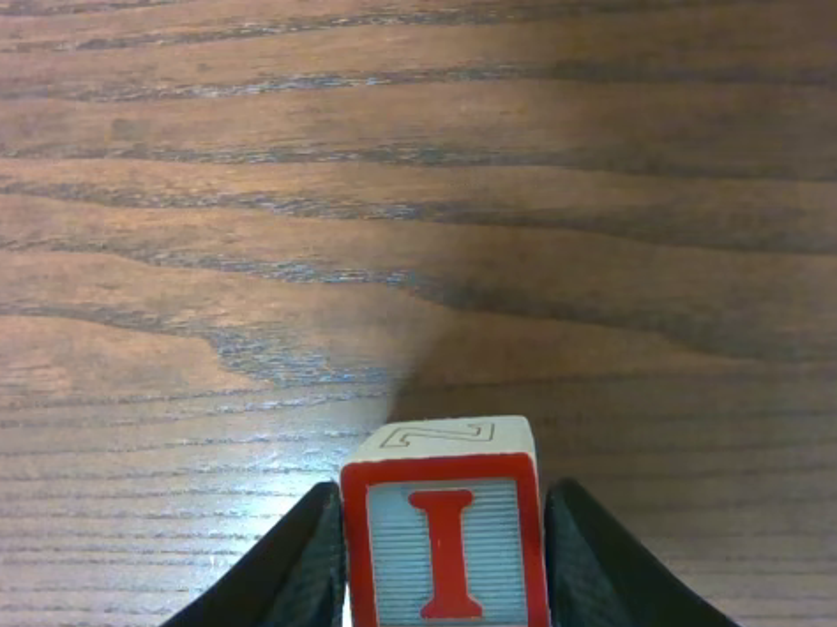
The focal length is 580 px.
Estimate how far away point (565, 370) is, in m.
0.113
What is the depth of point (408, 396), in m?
0.116
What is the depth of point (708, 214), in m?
0.109
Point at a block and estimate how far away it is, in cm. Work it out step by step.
Location: (440, 495)
Opposite edges: (347, 538), (539, 524)
Apparent size = √((539 - 347)² + (538 - 524)²) = 193 px
True size ≈ 2.7 cm
Depth = focal length × true size / apparent size = 580 × 2.7 / 193 = 8.1 cm
